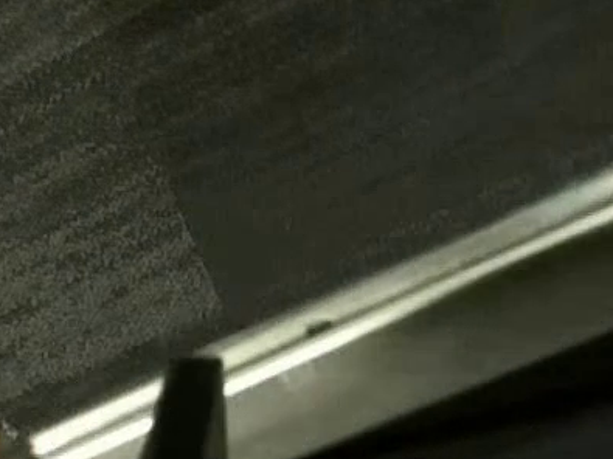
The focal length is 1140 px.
From the lens, the drawer located at (576, 214) is about 17.3 centimeters away.
Of the spot at pixel (120, 113) and the spot at pixel (410, 386), the lower depth value goes to the spot at pixel (410, 386).
From the viewpoint of this photo, the spot at pixel (239, 179) is 124.5 centimeters away.
Along the optical axis, the spot at pixel (554, 152) is offset behind the spot at pixel (328, 321) by 98.1 centimeters.
The estimated depth of the spot at pixel (30, 217) from the camera is 130.5 centimeters.
The segment joining the drawer located at (576, 214) and the spot at pixel (120, 113) has a length of 113.2 centimeters.
The spot at pixel (328, 321) and the spot at pixel (256, 6) sit about 107.3 centimeters from each other.
Relative to the camera, the spot at pixel (256, 6) sits at a depth of 122.9 centimeters.
